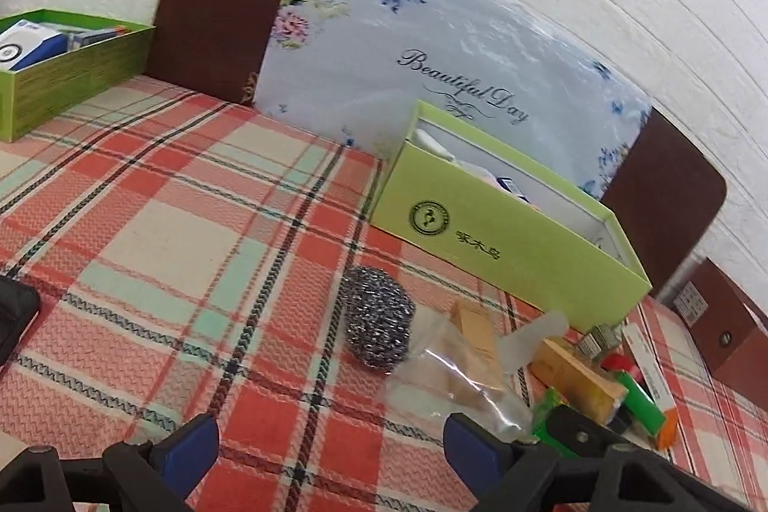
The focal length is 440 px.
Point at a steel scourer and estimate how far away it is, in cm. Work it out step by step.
Pixel: (377, 326)
Opposite edges: (344, 314), (411, 325)
Size in the image = sqrt((411 - 344)^2 + (325 - 314)^2) = 68 px
Real size: about 4.2 cm
Distance = focal length * real size / size in the image = 440 * 4.2 / 68 = 27.2 cm
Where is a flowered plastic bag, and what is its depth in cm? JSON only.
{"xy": [426, 48], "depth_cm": 43.8}
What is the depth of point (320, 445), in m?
0.220
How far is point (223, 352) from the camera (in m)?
0.241
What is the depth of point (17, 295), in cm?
20.3
